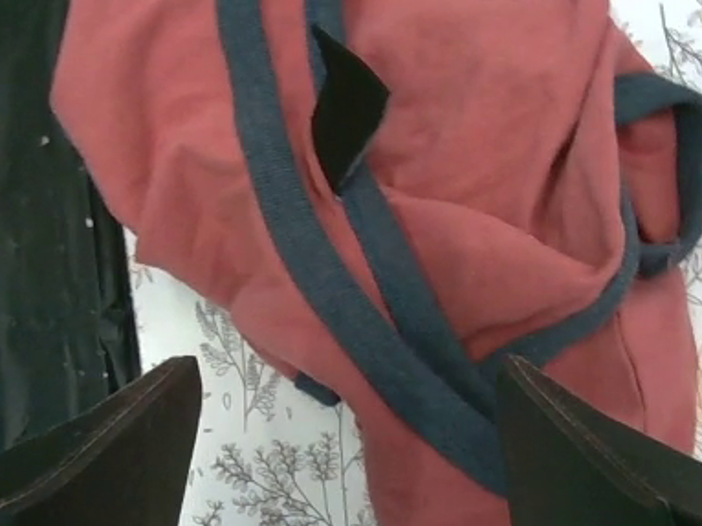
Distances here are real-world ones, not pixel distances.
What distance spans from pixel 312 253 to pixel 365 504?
0.114 metres

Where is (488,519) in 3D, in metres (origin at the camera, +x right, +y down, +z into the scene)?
(0.039, 0.073, 0.203)

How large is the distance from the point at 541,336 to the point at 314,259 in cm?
7.0

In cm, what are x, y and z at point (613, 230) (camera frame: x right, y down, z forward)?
(7.1, -0.9, 19.5)

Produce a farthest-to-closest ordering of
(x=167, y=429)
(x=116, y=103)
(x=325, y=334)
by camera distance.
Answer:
(x=116, y=103), (x=325, y=334), (x=167, y=429)

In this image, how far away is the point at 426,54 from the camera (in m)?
0.247

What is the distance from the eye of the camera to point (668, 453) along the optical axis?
0.093 m

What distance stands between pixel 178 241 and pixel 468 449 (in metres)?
0.119

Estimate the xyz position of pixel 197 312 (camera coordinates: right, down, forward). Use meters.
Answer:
(-0.066, 0.021, 0.308)

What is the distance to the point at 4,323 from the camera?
0.329 m

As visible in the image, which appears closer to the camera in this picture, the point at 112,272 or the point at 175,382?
the point at 175,382

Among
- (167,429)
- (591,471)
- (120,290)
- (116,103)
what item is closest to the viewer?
(591,471)

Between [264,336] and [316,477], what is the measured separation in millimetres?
87

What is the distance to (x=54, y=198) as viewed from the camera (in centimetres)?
34.1

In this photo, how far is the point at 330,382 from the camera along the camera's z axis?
0.652ft

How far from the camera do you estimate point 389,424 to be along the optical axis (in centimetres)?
19.6

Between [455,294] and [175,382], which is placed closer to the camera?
[175,382]

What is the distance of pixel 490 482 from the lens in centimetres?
19.9

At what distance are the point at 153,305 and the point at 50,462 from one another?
230 mm

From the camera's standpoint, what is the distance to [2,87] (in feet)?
1.186

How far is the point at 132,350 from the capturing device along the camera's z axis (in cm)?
31.6

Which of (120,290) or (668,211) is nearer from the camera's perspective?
(668,211)

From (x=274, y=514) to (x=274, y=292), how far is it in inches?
4.37
